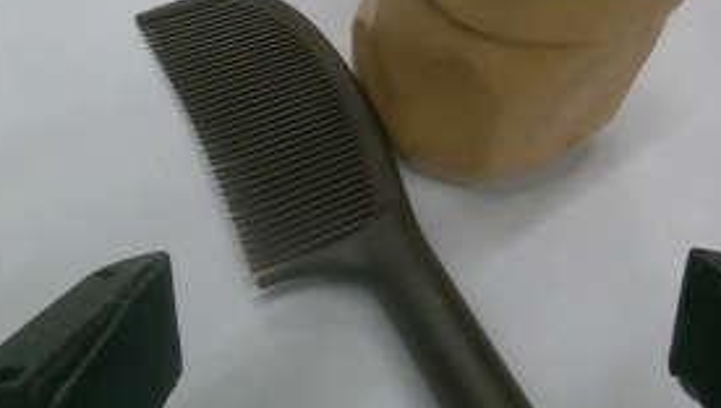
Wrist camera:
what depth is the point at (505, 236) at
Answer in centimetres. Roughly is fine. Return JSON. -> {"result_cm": 17}
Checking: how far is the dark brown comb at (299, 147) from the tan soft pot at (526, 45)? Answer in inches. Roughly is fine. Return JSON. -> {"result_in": 3}
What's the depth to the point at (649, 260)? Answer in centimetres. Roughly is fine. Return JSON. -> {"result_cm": 17}
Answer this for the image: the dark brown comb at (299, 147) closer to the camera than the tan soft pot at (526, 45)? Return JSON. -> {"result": false}
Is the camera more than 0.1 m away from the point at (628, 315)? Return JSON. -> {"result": true}
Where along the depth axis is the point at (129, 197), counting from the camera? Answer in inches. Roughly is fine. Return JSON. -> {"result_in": 6}
